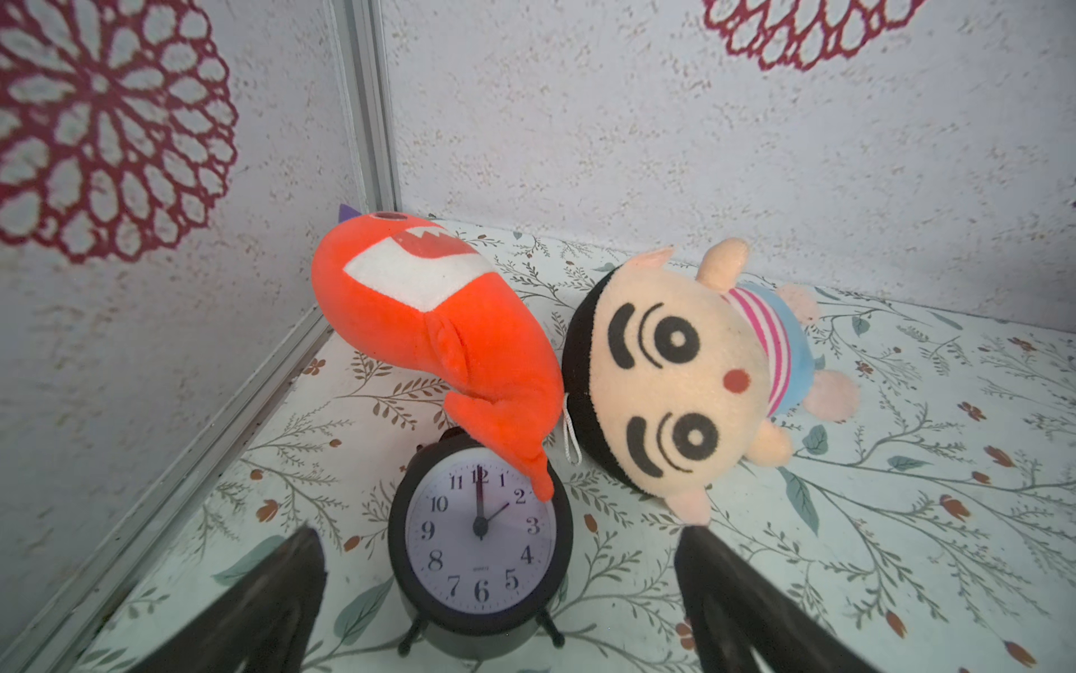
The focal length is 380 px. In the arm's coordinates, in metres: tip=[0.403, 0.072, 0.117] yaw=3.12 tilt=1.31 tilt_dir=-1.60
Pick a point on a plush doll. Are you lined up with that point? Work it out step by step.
Plush doll: at (689, 358)
Where the gripper would land, going straight down: (505, 626)
Offset right in the picture ≈ 0.080 m
Offset up in the picture ≈ 0.081 m
Picture right, in the arm's axes = (cos(yaw), sin(yaw)) = (cos(3.12), sin(3.12)) = (-1.000, 0.022)
Picture up, in the arm's axes = (-sin(yaw), cos(yaw)) = (-0.022, -1.000)
Move = offset right × picture right + offset up × picture up = 0.080 × (-1.000, 0.022) + 0.081 × (-0.022, -1.000) = (-0.082, -0.079) m
Goal = tip + move = (0.403, 0.072) + (-0.082, -0.079) = (0.321, -0.007) m
Distance to move = √((-0.082)² + (-0.079)²) = 0.114 m
Lined up (within 0.02 m)? 0.114 ≥ 0.02, so no
